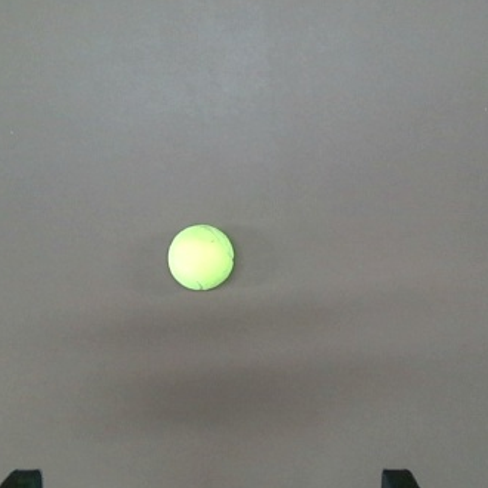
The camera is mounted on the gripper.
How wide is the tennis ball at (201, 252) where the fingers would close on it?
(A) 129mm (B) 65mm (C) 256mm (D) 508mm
(B) 65mm
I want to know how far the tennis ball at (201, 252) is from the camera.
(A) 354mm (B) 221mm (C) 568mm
(C) 568mm
